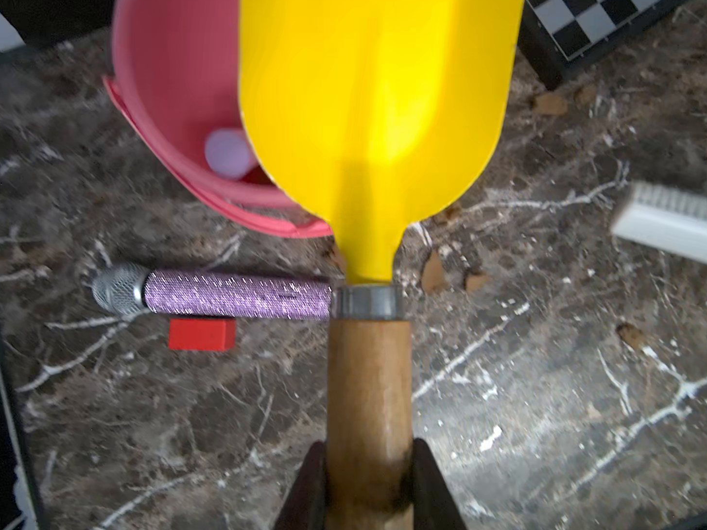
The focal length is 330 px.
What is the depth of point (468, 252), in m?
0.364
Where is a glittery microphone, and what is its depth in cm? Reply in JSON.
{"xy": [131, 288], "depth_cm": 31.8}
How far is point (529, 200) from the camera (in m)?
0.369
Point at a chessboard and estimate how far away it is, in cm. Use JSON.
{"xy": [578, 21], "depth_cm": 35.5}
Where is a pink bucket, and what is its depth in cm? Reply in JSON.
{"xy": [170, 86], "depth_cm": 22.4}
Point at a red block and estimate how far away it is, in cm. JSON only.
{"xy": [209, 334], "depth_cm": 33.0}
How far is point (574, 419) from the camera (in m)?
0.349
